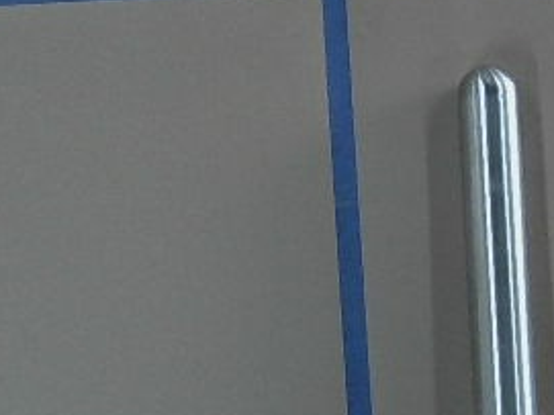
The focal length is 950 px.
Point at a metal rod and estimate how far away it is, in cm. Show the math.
Position in the image: (487, 97)
Opposite edges: (472, 294), (527, 291)
Size in pixels = √((527 − 472)² + (294 − 291)²) = 55 px
Real size ≈ 2.2 cm
Depth = focal length × real size / size in pixels = 950 × 2.2 / 55 = 38.0 cm
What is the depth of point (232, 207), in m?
0.381
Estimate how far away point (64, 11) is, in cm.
37.9
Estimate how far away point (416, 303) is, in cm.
38.4
